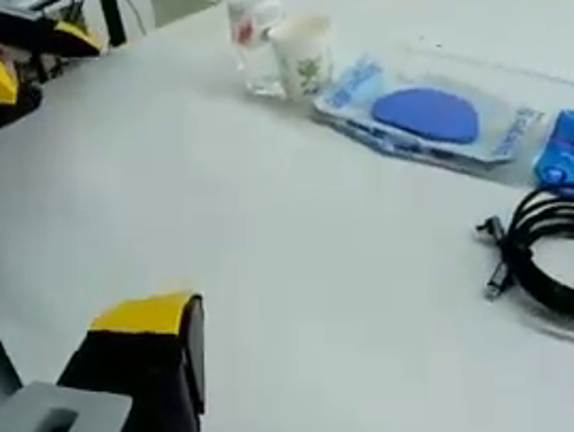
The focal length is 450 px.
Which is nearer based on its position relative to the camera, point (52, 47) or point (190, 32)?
point (52, 47)

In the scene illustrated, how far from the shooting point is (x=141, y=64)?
0.645 meters

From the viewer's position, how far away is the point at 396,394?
0.229m

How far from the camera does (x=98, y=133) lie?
19.66 inches

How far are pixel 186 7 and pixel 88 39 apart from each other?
3.682 meters

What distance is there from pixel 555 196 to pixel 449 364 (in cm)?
16.7

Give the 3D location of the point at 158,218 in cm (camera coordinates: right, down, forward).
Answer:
(-11.0, 0.6, 37.4)

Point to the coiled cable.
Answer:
(570, 241)

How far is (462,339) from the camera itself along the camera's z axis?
9.61 inches

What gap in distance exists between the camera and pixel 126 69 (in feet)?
2.111

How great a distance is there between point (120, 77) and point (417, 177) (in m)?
0.477

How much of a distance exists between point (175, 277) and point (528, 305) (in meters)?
0.238

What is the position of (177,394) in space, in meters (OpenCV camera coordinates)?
(-0.024, 0.038, 0.088)

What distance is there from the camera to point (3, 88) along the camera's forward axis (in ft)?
0.803

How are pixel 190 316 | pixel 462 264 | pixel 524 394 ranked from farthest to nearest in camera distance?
pixel 462 264 → pixel 524 394 → pixel 190 316

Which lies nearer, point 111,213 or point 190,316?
point 190,316

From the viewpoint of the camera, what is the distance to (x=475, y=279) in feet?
0.894

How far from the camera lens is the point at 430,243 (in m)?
0.303
